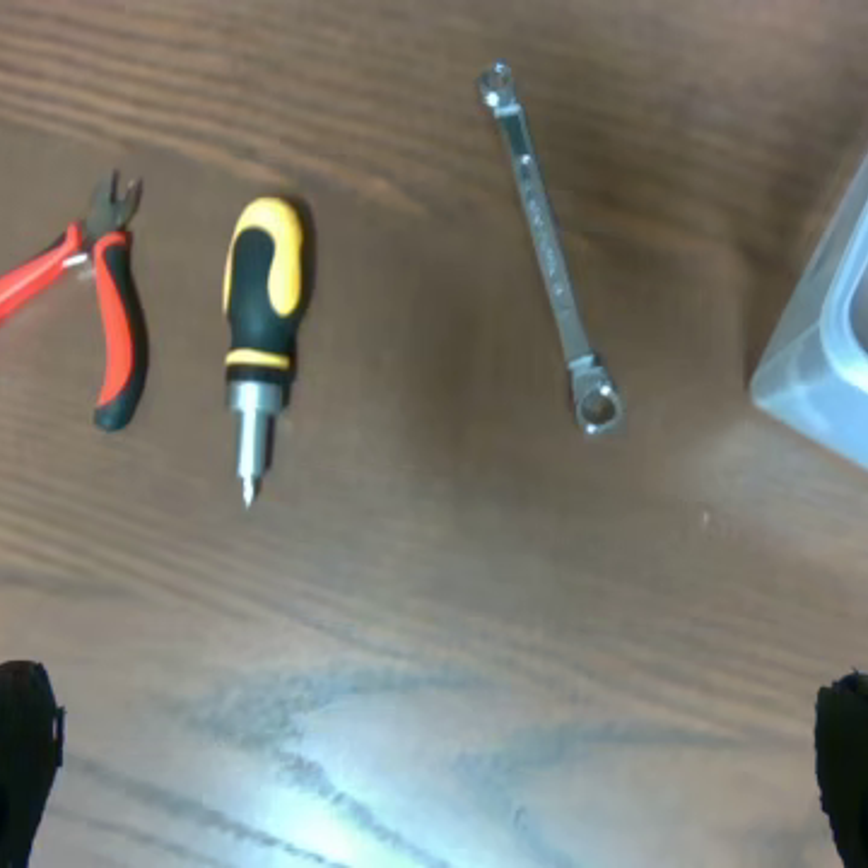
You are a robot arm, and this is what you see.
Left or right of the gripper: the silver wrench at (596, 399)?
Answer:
right
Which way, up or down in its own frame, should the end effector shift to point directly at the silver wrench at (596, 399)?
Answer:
down
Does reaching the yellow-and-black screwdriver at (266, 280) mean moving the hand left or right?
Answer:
left
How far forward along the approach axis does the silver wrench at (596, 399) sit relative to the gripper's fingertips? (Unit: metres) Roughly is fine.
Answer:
0.22 metres
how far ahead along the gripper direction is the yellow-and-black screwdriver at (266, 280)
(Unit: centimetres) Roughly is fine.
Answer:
23 centimetres
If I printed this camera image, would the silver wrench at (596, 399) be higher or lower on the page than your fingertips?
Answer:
higher
